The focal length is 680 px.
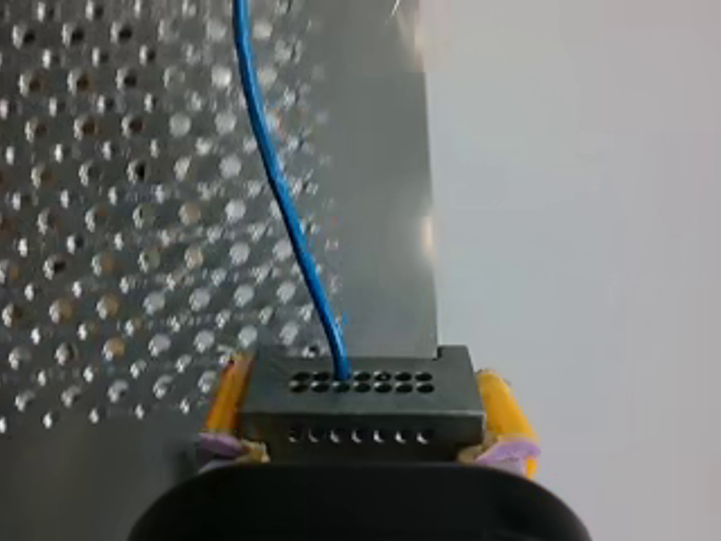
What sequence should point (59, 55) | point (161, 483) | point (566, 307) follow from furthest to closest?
1. point (566, 307)
2. point (161, 483)
3. point (59, 55)

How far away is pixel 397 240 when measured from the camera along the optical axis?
0.321 m

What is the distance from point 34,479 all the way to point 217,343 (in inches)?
4.02

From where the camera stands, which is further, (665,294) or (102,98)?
(665,294)

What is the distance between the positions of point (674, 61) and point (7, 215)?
32.1 centimetres

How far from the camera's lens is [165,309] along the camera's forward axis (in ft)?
1.009

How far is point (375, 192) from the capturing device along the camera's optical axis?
318 mm

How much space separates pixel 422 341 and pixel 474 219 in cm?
6.5

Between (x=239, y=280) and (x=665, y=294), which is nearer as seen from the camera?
(x=239, y=280)

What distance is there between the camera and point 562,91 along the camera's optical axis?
333 millimetres

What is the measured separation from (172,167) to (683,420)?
11.60 inches

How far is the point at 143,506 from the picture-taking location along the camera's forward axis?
0.315 metres

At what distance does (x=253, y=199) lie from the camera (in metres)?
0.309

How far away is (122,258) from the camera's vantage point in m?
0.303

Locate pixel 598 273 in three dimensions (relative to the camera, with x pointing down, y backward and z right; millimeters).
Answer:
(2, -348, 121)

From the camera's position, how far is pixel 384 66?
313 millimetres

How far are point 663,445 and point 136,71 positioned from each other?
12.79 inches

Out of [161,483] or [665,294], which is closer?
[161,483]

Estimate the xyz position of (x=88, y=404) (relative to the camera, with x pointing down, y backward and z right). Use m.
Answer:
(0.061, -0.306, -0.123)

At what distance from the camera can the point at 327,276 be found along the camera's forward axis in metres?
0.318

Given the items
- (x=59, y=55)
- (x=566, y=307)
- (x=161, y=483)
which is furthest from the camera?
(x=566, y=307)

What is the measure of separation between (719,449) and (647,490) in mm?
46

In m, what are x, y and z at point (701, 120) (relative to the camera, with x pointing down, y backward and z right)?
(-0.075, -0.347, 0.172)
